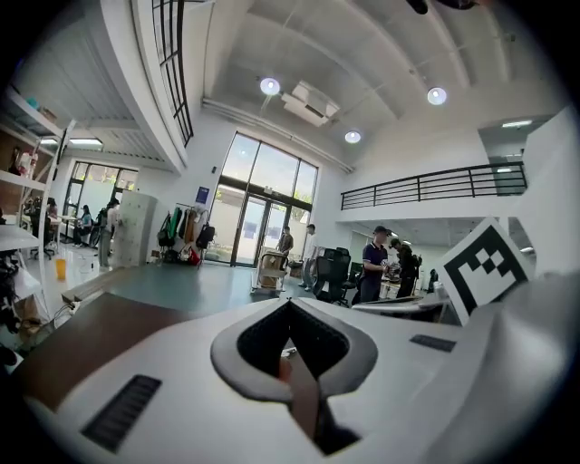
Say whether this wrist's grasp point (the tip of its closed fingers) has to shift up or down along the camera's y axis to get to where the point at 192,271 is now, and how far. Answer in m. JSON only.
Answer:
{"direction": "down", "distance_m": 0.923}

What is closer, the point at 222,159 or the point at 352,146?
the point at 222,159

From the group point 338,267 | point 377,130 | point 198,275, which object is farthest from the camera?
point 377,130

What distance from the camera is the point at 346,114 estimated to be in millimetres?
3918

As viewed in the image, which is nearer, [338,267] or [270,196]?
[338,267]

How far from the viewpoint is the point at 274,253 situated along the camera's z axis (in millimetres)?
2555

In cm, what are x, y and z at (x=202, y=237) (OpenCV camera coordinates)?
(-220.3, 16.5, 317.0)

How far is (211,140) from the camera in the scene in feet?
11.181

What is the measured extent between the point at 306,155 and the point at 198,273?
5.370 meters

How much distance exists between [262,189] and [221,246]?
229.5cm

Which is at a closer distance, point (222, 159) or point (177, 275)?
point (177, 275)

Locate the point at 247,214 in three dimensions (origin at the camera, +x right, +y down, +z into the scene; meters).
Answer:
(-1.334, -0.558, 4.339)

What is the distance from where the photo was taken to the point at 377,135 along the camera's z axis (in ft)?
14.192

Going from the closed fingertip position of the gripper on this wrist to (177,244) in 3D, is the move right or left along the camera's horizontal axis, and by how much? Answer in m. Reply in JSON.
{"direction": "left", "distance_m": 2.912}

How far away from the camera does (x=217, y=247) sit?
154.20 inches

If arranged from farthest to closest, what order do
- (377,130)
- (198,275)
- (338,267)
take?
(377,130), (198,275), (338,267)

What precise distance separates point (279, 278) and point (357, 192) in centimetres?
455.7

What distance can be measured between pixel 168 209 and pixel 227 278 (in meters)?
2.433

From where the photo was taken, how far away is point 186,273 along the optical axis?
8.693 feet

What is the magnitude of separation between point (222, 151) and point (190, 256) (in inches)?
125.19

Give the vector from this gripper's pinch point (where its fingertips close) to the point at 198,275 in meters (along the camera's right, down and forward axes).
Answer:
(-2.107, 0.967, 2.684)

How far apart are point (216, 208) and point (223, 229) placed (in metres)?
0.674

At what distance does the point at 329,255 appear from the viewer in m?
2.054

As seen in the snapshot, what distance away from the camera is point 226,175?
3913 mm

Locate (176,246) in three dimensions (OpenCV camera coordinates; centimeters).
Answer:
(-294.0, 38.3, 299.0)

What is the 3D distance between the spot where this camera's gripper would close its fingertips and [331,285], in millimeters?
2164

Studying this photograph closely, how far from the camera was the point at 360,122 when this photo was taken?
410.9 centimetres
